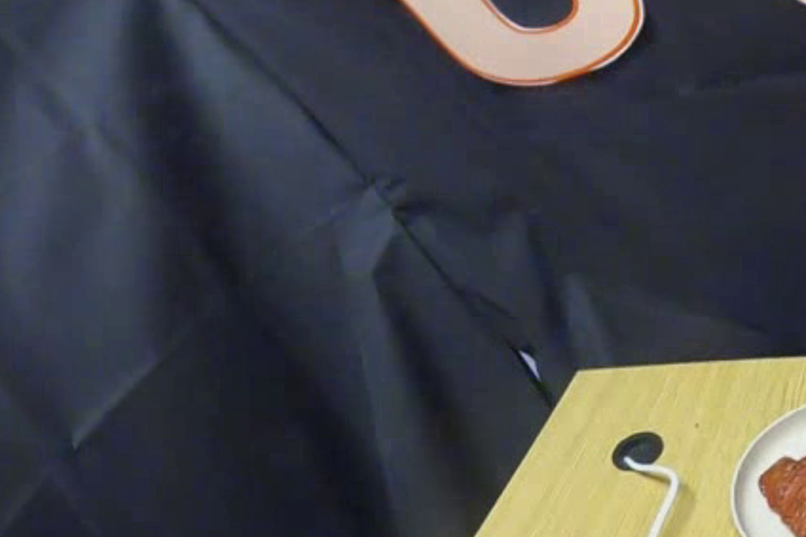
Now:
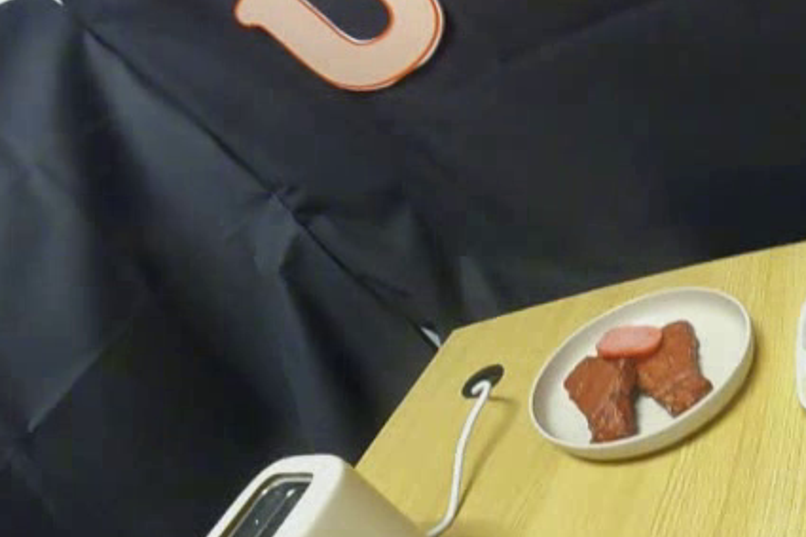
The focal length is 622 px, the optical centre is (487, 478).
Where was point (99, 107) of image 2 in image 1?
[173, 66]
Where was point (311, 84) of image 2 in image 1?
[443, 67]
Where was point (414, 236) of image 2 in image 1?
[524, 249]
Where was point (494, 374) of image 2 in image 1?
[649, 445]
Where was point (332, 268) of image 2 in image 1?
[432, 276]
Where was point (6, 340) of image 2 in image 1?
[50, 336]
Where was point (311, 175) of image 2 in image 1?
[418, 169]
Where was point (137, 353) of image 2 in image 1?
[206, 360]
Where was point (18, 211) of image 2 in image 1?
[71, 178]
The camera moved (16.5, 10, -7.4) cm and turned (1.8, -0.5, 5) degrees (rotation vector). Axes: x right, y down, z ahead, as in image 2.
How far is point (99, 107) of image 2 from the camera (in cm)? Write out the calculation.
In image 1: (173, 66)
Lens distortion: too large to triangulate
Depth ≈ 77.9 cm
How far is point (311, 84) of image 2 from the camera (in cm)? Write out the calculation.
In image 1: (443, 67)
Lens distortion: too large to triangulate
Depth ≈ 73.7 cm
